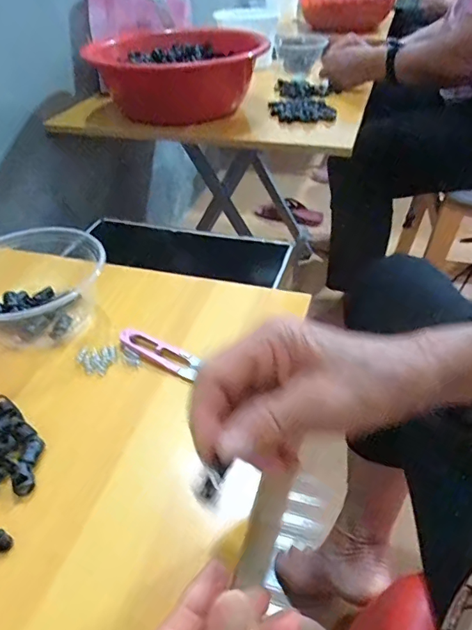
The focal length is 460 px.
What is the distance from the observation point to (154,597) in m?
0.26

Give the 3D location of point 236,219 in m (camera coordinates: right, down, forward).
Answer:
(0.002, -0.227, 1.102)

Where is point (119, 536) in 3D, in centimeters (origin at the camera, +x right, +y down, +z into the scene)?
(-7.2, 13.7, 28.8)

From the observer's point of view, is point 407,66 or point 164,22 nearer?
point 407,66

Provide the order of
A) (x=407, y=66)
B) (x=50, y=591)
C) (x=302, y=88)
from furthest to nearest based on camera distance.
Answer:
(x=302, y=88) → (x=407, y=66) → (x=50, y=591)

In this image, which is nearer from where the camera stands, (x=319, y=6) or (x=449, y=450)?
(x=449, y=450)

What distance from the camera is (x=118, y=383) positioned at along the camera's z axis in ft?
1.26

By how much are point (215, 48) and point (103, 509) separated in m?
1.00

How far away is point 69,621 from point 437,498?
331mm

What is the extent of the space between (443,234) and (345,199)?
0.31 m

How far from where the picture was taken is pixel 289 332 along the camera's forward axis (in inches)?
9.24

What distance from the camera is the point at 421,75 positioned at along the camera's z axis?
0.89 metres

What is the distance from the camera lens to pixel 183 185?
153.1 centimetres

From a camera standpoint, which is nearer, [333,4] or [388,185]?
[388,185]

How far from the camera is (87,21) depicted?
0.99m

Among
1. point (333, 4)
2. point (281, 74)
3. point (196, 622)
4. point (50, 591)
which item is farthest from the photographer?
point (333, 4)

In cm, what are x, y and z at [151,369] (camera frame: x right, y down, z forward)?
(-7.1, 4.6, 39.3)

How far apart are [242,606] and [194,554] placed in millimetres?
92

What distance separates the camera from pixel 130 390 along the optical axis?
1.245 ft

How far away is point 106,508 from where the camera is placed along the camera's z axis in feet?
0.99

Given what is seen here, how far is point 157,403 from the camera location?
0.37 metres

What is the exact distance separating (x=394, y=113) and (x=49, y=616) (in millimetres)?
1100

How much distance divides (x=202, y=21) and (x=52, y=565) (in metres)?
2.09
